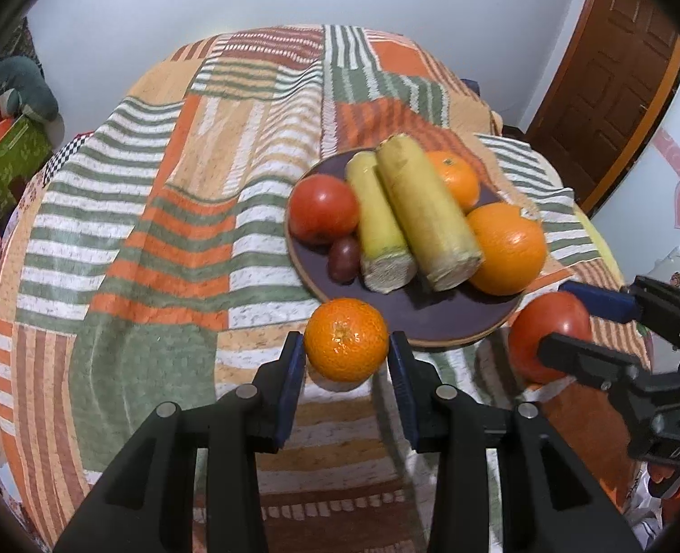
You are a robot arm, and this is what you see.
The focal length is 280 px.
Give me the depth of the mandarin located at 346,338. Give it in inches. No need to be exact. 4 inches.
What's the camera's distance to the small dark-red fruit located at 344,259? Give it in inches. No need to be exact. 6 inches.
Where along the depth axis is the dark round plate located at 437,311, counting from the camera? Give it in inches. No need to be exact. 7 inches.
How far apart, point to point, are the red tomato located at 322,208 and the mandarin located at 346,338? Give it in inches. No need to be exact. 3 inches.
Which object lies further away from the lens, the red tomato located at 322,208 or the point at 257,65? The point at 257,65.
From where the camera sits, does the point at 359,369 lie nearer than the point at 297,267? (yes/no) Yes.
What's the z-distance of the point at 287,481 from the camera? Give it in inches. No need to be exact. 4 inches.
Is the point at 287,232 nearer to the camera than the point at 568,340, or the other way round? The point at 568,340.
